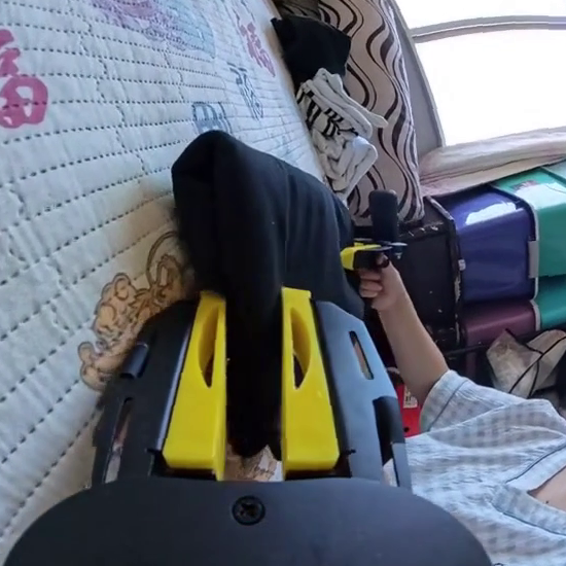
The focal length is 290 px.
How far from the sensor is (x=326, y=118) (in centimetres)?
62.0

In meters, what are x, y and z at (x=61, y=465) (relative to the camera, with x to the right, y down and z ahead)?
(-0.067, 0.057, 0.061)

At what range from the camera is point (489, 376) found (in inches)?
40.09

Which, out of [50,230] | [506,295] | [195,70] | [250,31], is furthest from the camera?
[506,295]

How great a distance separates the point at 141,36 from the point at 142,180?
117 millimetres

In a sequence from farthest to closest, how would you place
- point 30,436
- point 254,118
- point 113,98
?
point 254,118 → point 113,98 → point 30,436

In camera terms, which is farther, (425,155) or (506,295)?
(425,155)

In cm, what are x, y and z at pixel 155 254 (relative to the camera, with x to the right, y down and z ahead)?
(-5.8, -1.3, 12.3)

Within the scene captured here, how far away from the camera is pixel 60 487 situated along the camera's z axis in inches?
2.27

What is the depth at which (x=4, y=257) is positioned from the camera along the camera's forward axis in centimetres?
5.9

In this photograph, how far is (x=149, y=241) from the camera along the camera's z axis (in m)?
0.12

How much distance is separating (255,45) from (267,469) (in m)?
0.56

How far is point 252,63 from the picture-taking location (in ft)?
1.13

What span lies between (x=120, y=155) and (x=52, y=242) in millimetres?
56

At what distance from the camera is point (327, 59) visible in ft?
1.87

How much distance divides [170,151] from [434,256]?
1.14 m

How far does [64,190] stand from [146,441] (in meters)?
0.09

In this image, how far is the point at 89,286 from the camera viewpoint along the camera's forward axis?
88 millimetres

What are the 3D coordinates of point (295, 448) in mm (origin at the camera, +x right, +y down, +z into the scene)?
(4, 40, 63)

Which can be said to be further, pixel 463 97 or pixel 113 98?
pixel 463 97

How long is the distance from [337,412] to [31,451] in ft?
0.29

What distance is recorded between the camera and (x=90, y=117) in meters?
0.10

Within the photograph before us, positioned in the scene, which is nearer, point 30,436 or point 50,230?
point 30,436
